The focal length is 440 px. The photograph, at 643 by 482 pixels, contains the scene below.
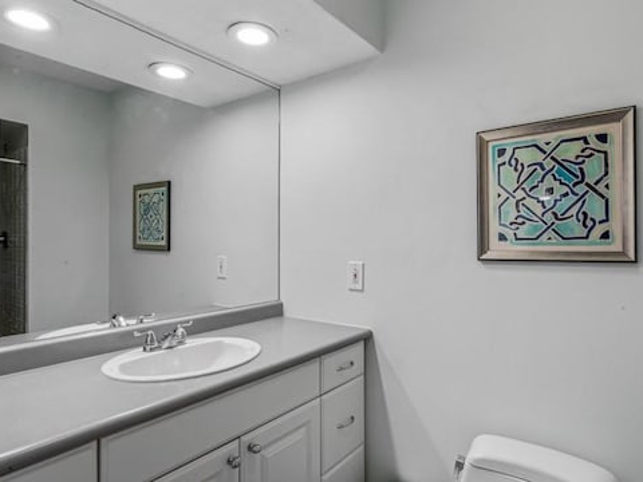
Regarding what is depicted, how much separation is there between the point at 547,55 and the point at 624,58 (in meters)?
0.23

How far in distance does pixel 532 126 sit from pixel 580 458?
107 cm

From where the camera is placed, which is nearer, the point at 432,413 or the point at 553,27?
the point at 553,27

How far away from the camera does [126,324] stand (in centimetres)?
164

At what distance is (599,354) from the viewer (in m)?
1.33

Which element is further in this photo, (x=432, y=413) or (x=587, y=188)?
(x=432, y=413)

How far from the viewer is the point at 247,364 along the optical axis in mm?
1367

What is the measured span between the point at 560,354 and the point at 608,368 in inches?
5.4

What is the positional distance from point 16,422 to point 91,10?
1270 millimetres

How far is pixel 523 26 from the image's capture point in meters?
1.47

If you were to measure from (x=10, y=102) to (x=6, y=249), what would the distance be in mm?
455

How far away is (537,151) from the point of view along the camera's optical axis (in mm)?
1421

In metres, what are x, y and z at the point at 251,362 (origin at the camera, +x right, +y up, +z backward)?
(-0.22, -0.38, -1.40)

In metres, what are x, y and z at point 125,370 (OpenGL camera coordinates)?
(-0.61, -0.40, -1.41)

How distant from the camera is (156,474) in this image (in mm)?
1096

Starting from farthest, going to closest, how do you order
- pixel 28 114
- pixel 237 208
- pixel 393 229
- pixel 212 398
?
pixel 237 208 → pixel 393 229 → pixel 28 114 → pixel 212 398

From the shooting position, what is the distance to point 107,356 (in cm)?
150

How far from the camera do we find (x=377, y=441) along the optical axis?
1815mm

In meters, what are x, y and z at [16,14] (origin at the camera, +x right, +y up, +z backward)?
(-0.93, 0.70, -1.41)

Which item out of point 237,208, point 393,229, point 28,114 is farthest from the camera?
point 237,208

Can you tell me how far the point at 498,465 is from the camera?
1.28 m

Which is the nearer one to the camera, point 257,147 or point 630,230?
point 630,230

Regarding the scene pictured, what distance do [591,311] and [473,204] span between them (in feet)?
1.68
